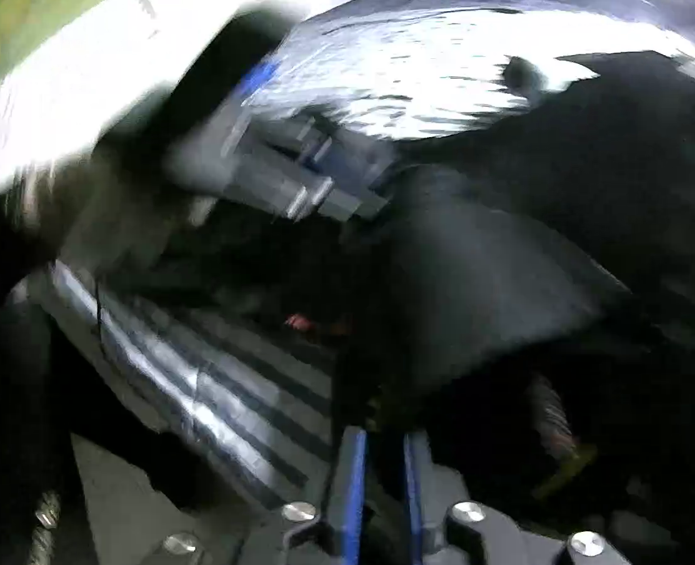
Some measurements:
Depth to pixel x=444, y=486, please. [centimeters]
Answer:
Roughly 8.3 cm from the viewpoint.
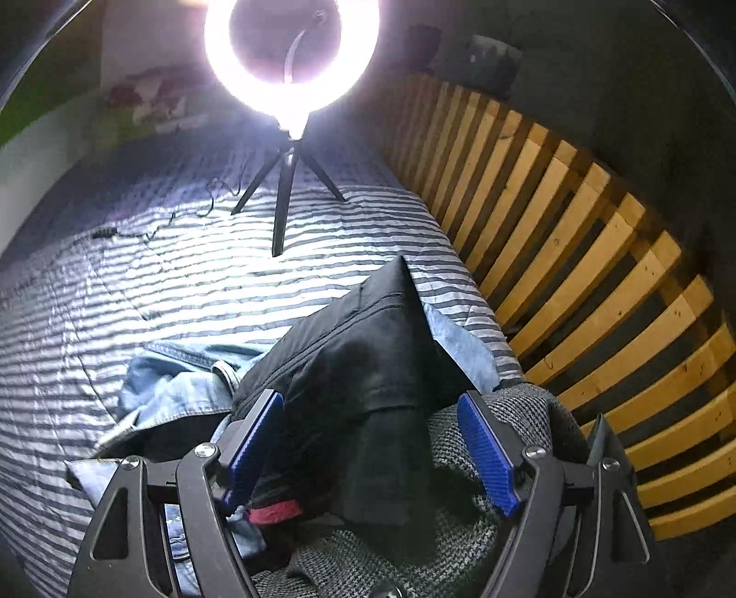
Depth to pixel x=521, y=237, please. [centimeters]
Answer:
Roughly 36.1 cm from the viewpoint.
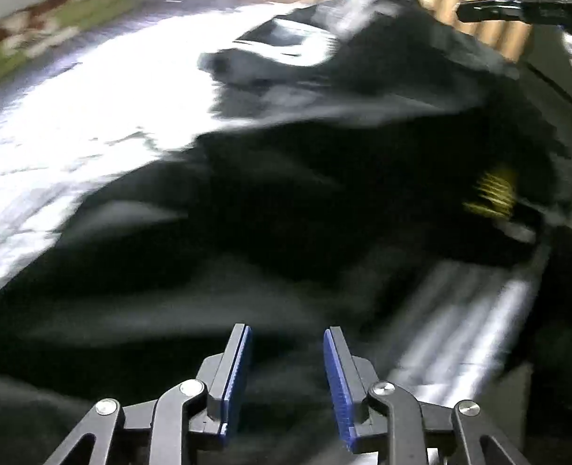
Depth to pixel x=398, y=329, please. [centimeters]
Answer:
Roughly 18.8 cm from the viewpoint.
